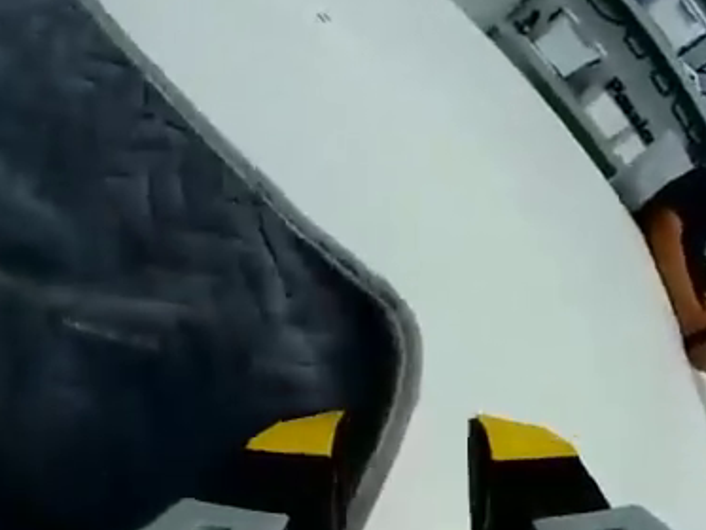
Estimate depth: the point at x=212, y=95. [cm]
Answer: 18.6cm.
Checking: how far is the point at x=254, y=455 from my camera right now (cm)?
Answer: Maybe 8.5cm.
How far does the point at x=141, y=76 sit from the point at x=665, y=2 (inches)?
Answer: Just about 77.1in.
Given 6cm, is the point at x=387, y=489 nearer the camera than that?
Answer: no
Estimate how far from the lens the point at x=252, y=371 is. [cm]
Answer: Its depth is about 12.0cm.
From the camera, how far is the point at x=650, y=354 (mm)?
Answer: Roughly 421mm from the viewpoint.
